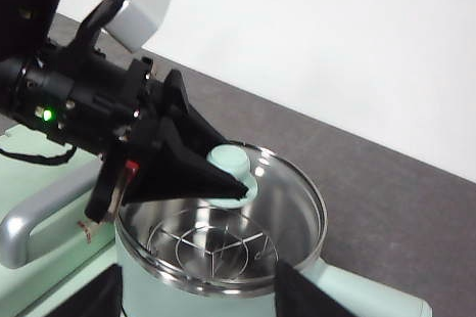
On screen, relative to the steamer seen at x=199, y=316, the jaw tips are higher.
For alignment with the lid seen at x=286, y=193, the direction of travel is right.
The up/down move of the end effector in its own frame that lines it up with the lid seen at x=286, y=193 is 85 mm down.
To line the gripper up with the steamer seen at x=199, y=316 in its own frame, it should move 1 mm to the right and 131 mm down.
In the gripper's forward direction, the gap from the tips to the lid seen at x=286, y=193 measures 240 mm.
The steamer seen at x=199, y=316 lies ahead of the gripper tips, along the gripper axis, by 146 mm.
